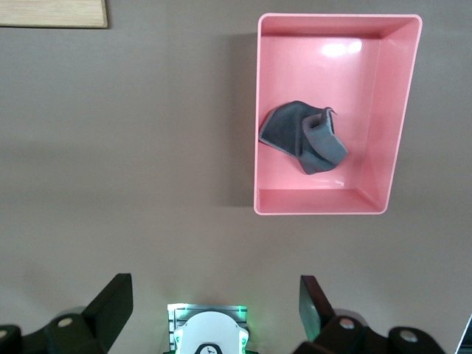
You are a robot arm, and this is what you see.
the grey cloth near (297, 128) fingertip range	16.9 inches
